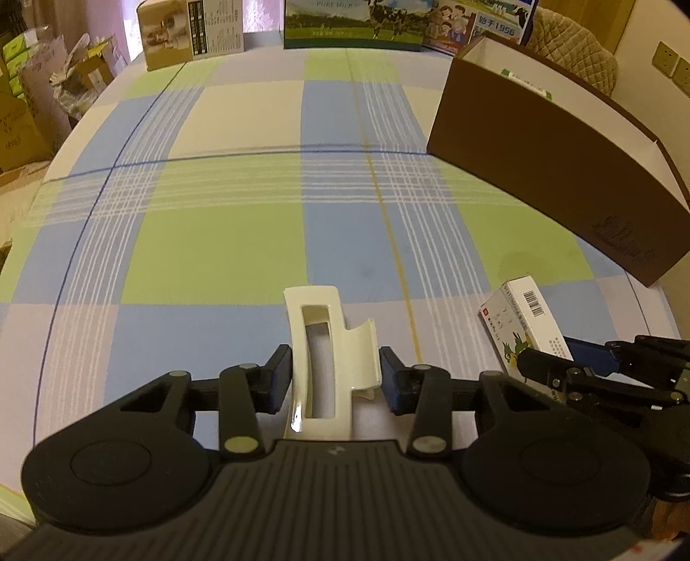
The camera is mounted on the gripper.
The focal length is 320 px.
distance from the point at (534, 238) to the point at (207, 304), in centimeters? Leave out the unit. 30.3
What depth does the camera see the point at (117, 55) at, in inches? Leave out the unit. 27.6
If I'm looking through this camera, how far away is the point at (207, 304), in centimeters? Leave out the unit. 21.6
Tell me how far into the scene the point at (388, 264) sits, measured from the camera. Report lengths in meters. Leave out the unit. 0.247
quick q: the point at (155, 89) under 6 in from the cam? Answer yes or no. No
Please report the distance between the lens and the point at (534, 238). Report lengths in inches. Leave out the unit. 11.0
